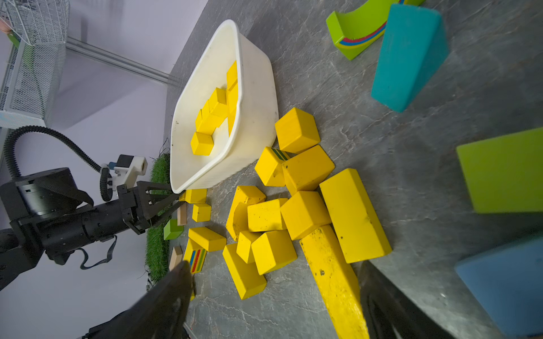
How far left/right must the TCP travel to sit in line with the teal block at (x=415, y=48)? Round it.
Right 8 cm.
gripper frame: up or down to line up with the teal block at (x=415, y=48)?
Up.
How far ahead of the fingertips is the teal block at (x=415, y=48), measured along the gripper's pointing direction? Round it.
Approx. 6 cm.
